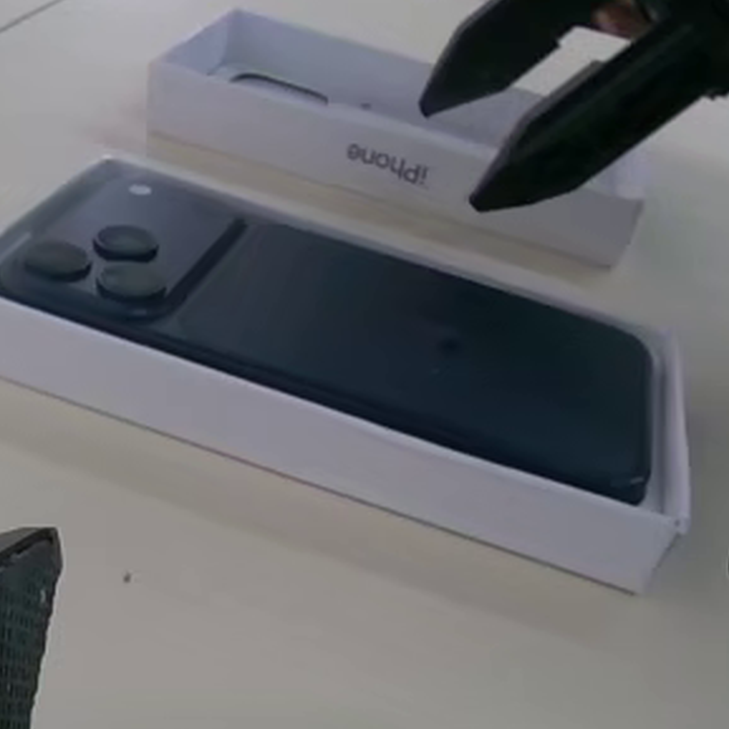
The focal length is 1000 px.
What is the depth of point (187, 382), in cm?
21.5
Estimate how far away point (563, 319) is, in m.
0.27
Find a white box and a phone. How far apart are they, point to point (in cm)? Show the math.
White box: pixel (311, 76), depth ≈ 42.0 cm
Phone: pixel (422, 351), depth ≈ 23.6 cm
Offset across the image ≈ 14.2 cm
Depth offset = 42.0 - 23.6 = 18.4 cm
Straight-line distance = sqrt(offset across the image^2 + depth offset^2) = sqrt(14.2^2 + 18.4^2) = 23.2 cm
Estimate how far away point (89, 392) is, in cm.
22.6
